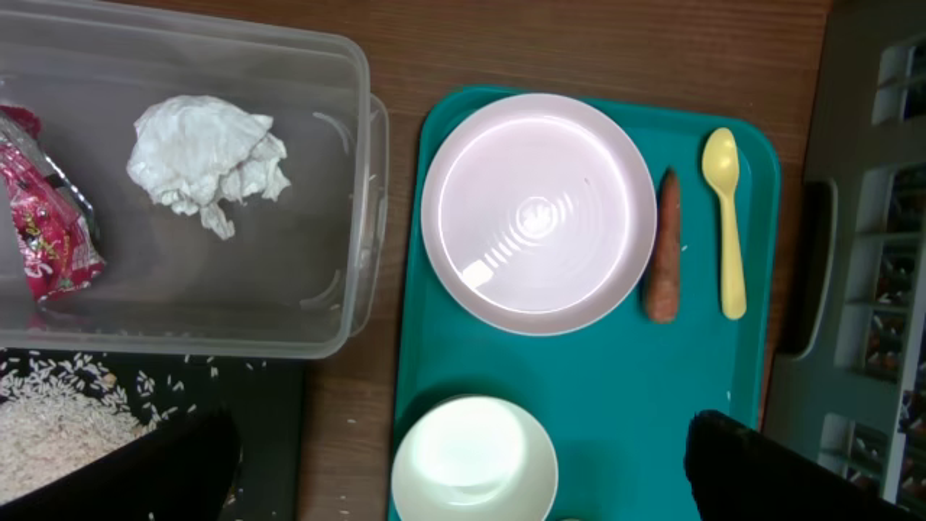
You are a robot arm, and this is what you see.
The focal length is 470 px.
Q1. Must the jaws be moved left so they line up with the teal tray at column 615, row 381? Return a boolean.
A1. false

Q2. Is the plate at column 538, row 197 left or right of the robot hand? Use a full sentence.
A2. In the photo, the plate at column 538, row 197 is found to the right of the gripper.

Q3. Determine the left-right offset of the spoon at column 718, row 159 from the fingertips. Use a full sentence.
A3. For the fingers to line up with the spoon, the hand should shift 21.0 cm right.

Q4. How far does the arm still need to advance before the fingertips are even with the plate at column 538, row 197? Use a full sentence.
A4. For the fingertips to be even with the plate at column 538, row 197, the arm must advance 29.4 cm.

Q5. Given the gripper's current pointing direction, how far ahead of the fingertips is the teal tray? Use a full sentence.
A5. The gripper's remaining advance to be level with the teal tray is 23.8 cm.

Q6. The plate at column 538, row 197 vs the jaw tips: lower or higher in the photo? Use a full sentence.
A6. The plate at column 538, row 197 is higher in the photo.

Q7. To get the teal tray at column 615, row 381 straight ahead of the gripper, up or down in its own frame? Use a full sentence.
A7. To aim directly at the teal tray at column 615, row 381, the end effector must shift, in its own frame, down.

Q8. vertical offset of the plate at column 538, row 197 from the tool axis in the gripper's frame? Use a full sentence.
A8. The TCP, moving up or down in the gripper's own frame to center on the plate at column 538, row 197, needs to go 4.9 cm down.

